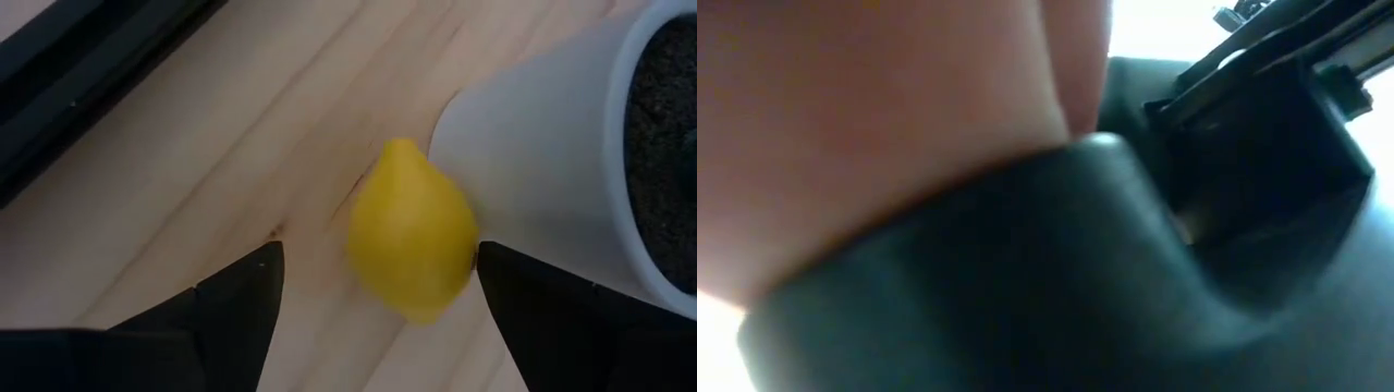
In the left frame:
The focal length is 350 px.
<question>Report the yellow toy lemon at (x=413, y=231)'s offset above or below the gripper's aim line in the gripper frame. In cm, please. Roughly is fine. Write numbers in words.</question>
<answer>one centimetre up</answer>
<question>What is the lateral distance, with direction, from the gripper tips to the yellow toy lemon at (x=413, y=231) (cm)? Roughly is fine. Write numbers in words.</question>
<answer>one centimetre right</answer>
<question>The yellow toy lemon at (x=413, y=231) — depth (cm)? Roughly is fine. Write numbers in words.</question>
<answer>eleven centimetres</answer>
